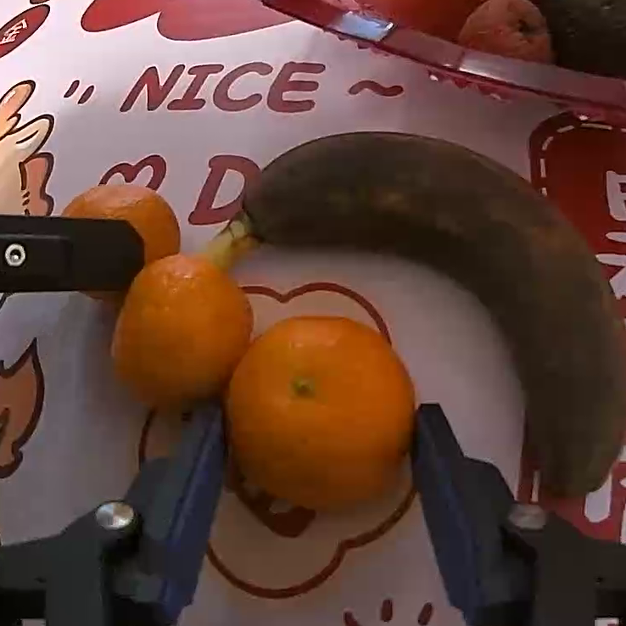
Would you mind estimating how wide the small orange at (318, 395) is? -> 4.1 cm
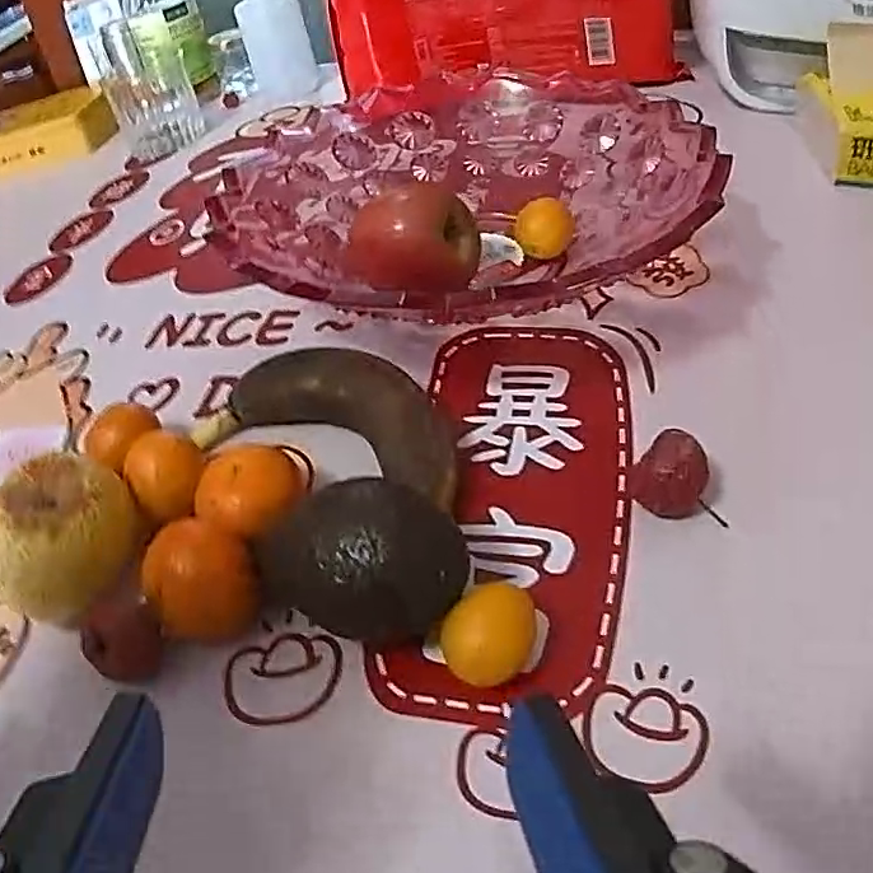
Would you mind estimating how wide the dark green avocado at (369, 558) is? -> 6.6 cm
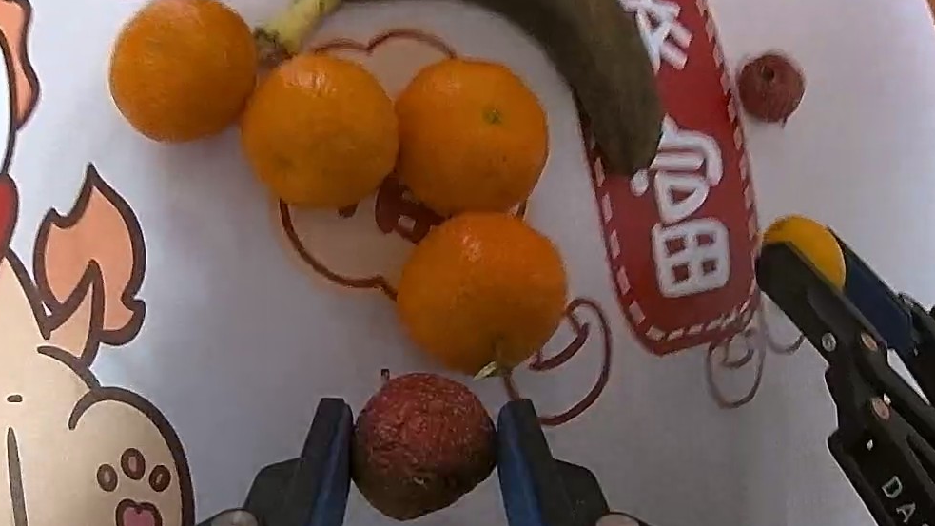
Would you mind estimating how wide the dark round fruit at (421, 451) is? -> 2.8 cm
